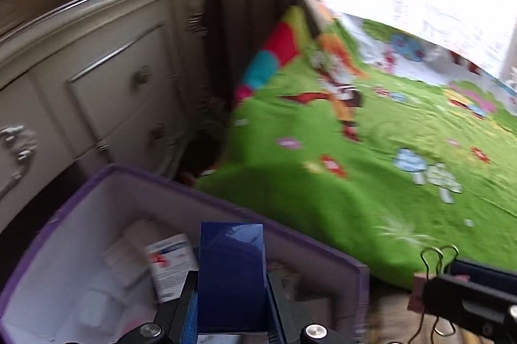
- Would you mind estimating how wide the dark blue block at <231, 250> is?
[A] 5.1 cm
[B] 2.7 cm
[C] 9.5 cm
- B
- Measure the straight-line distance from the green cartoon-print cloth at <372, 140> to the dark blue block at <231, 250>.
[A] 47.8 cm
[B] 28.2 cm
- B
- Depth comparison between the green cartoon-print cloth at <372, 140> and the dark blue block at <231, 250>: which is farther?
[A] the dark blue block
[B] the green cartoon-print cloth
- B
